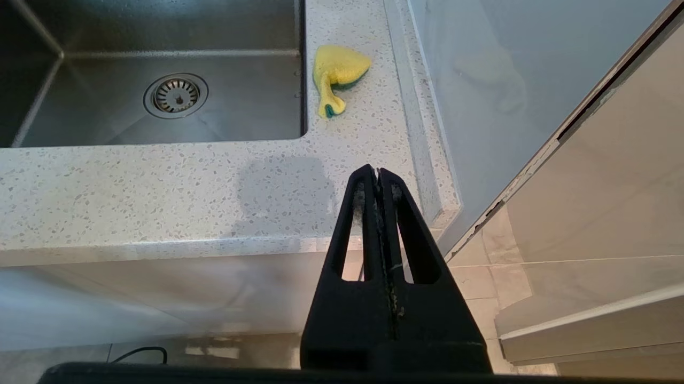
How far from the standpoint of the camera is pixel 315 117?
0.360 meters

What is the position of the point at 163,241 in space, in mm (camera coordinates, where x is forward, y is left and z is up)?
(291, 152, -40)

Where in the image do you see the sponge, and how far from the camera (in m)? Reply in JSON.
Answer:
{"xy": [336, 69], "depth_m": 0.369}

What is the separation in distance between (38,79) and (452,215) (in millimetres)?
775

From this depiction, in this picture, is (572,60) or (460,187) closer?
(572,60)

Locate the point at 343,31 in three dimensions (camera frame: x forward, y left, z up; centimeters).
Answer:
(43.2, 0.1, 20.2)

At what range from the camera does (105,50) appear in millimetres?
686

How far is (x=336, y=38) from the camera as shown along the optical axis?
1.397 feet

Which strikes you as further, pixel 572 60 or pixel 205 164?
pixel 205 164

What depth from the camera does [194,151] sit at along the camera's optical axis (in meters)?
0.330

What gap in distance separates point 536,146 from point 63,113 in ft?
2.495

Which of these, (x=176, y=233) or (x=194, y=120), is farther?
(x=194, y=120)

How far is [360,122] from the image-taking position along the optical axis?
0.361 metres

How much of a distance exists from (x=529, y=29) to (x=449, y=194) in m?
0.137

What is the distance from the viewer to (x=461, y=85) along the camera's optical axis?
27.4 centimetres

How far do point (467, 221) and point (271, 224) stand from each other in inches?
6.46

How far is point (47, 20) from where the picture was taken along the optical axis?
624 mm

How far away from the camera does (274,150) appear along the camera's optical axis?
337 mm
